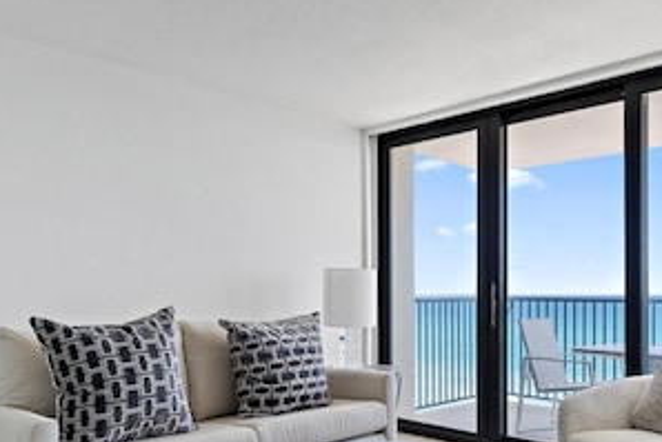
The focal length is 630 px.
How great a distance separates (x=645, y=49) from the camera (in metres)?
3.39

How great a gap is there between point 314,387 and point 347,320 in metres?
0.98

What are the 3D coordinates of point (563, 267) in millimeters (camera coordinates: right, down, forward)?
(2010, 411, 5219)

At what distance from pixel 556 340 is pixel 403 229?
153 centimetres

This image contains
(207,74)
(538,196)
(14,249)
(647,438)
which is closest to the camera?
(647,438)

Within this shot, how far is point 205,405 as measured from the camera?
317cm

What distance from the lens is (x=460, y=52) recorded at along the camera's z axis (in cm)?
350

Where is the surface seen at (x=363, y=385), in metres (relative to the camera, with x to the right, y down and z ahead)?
(0.20, 0.95, 3.51)

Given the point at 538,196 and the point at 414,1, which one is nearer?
the point at 414,1

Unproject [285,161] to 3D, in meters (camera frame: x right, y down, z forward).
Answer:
(-0.30, -0.40, 4.57)

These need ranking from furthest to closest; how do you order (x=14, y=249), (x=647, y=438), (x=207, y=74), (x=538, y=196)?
(x=538, y=196) > (x=207, y=74) > (x=14, y=249) > (x=647, y=438)

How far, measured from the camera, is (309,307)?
15.0 feet

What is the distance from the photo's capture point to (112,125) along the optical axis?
3.74 metres

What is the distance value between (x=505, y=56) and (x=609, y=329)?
303 centimetres

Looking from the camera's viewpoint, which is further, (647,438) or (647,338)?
(647,338)

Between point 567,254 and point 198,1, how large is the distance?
3.59 meters

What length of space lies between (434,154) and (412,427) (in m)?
2.27

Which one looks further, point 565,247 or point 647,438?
point 565,247

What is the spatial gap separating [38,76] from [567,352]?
163 inches

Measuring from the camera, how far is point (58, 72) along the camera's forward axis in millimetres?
3581

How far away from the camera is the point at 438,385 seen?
5.56 metres

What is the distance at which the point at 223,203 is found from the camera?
13.7 feet

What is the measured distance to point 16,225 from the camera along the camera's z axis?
334 cm
